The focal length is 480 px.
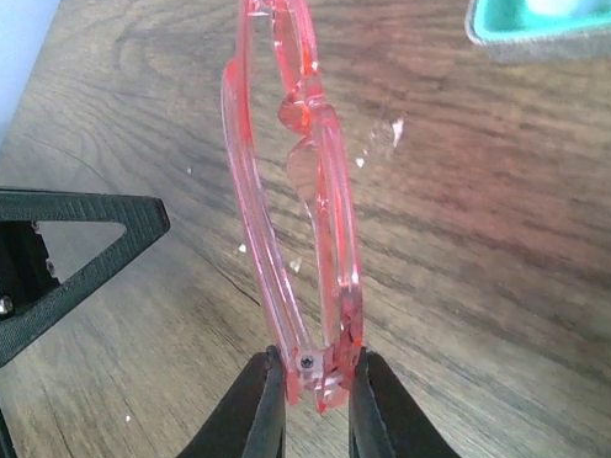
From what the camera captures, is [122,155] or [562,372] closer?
[562,372]

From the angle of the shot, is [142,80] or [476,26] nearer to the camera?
[476,26]

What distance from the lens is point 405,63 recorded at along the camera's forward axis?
176 millimetres

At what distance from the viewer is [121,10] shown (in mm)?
386

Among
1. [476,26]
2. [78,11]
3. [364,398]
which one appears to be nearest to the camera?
[364,398]

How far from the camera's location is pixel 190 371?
0.218 m

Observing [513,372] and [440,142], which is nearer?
[513,372]

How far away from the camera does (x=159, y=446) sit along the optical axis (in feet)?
0.724

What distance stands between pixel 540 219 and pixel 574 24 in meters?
0.052

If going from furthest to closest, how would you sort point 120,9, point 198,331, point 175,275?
point 120,9 → point 175,275 → point 198,331

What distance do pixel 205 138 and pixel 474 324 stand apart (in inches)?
6.79

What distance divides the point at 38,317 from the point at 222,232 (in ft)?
0.271

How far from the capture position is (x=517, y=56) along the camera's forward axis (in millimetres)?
139

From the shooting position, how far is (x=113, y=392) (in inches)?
10.10

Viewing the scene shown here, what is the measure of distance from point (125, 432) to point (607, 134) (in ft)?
0.790

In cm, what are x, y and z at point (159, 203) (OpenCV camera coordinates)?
(-5.9, -1.0, 19.3)

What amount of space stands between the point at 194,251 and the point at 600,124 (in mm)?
179

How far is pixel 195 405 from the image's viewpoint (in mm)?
211

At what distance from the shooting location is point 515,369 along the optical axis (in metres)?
0.128

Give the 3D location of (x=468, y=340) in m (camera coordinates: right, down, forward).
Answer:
(0.047, 0.032, 0.138)

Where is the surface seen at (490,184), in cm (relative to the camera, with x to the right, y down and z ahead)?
(5.6, -1.4, 14.4)

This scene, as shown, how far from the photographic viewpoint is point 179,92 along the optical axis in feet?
0.940

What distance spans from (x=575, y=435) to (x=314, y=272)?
0.317ft
